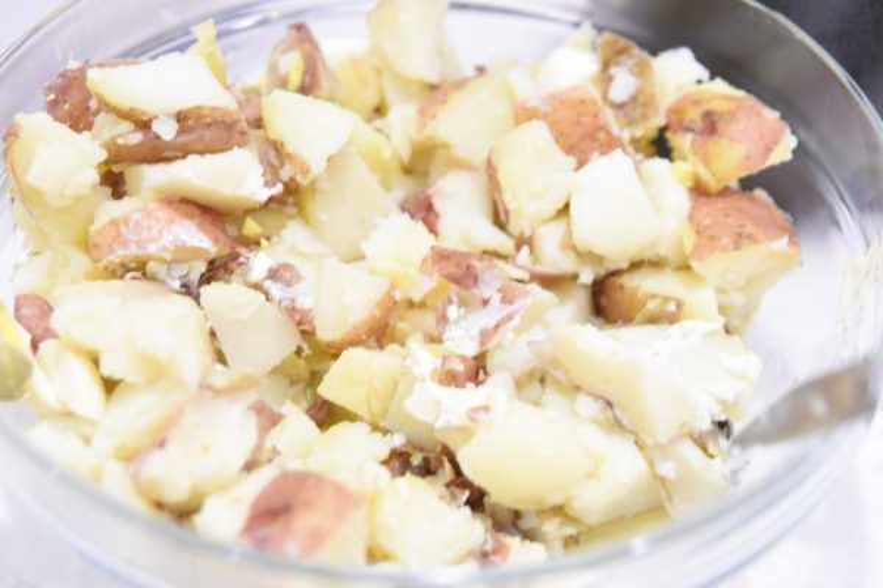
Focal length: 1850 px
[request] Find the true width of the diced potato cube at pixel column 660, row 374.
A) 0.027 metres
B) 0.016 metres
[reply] A)
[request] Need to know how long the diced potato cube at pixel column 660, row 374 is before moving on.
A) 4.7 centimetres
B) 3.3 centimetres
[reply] A)
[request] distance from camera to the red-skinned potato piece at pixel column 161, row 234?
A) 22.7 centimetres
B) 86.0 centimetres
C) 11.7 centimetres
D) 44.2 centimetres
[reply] D)
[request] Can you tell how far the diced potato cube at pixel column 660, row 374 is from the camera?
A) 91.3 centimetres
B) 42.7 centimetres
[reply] B)
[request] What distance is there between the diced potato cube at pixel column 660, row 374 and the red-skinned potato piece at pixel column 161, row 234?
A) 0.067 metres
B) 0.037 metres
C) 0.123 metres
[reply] C)
